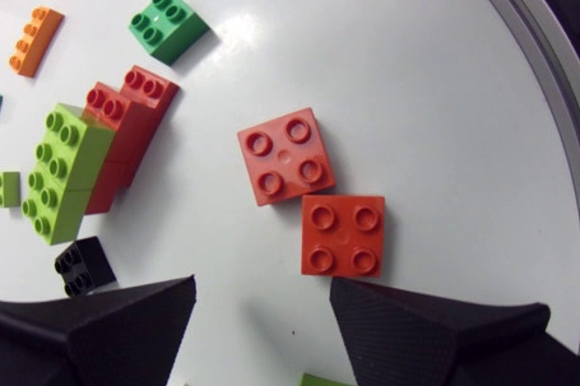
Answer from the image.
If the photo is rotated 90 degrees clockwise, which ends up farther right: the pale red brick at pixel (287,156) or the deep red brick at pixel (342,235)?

the pale red brick

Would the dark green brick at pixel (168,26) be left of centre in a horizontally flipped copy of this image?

no

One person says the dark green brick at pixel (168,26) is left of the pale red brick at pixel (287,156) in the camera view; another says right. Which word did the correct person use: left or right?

left

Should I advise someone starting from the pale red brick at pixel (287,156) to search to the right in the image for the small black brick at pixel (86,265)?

no

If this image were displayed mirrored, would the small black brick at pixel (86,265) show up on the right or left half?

right

